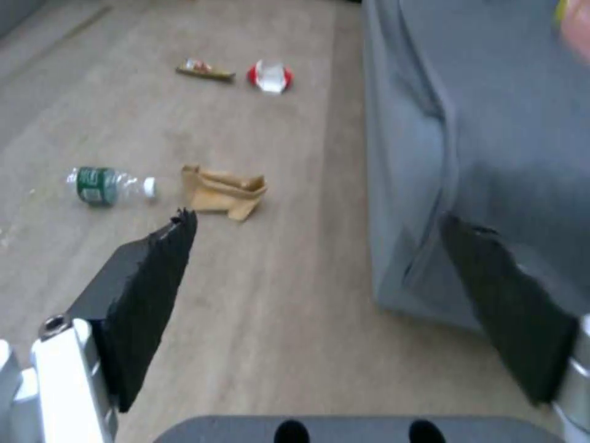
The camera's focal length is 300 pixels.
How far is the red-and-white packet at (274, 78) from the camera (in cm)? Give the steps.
True span ≈ 15.4 cm
Edge pixels: (247, 74), (292, 81)
Span in the image = sqrt((292 - 247)^2 + (81 - 74)^2) = 46 px
Depth = focal length * true span / span in the image = 300 * 15.4 / 46 = 100.4 cm
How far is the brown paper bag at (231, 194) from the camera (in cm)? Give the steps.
True span ≈ 17.4 cm
Edge pixels: (182, 187), (261, 199)
Span in the image = sqrt((261 - 182)^2 + (199 - 187)^2) = 80 px
Depth = focal length * true span / span in the image = 300 * 17.4 / 80 = 65.2 cm
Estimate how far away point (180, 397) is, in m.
0.460
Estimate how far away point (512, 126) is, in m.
0.350
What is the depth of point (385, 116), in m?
0.515
